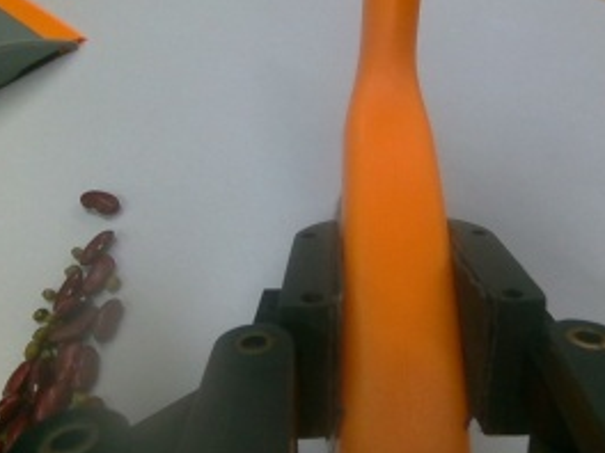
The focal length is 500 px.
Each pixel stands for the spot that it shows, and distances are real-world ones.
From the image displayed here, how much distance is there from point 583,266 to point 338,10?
17.1cm

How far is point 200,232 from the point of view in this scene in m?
0.19

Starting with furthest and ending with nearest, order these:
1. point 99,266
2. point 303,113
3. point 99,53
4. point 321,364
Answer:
point 99,53 > point 303,113 > point 99,266 > point 321,364

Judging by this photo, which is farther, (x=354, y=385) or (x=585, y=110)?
(x=585, y=110)

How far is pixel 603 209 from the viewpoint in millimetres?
173

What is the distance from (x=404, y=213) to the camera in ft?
0.28

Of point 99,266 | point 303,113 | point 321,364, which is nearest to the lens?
point 321,364

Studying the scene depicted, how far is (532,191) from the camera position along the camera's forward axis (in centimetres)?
18.1

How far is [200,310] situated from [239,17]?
0.16 meters

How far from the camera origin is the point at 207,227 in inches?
7.51

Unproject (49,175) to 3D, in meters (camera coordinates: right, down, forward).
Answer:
(-0.104, -0.021, 0.215)

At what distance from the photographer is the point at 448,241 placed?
90mm

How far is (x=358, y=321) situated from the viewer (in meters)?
0.08

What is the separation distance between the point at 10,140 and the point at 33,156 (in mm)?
17

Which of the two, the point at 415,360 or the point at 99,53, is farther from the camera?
the point at 99,53

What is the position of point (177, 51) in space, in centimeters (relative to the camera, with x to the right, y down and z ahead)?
(-6.0, -8.5, 24.9)

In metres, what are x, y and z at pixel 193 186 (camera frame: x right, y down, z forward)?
(-0.042, -0.016, 0.202)

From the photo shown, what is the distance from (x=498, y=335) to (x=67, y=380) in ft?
0.47

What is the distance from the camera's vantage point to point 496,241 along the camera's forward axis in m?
0.09

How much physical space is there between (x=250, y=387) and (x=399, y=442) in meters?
0.03

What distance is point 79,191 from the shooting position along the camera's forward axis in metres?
0.21

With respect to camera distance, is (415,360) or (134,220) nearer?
(415,360)
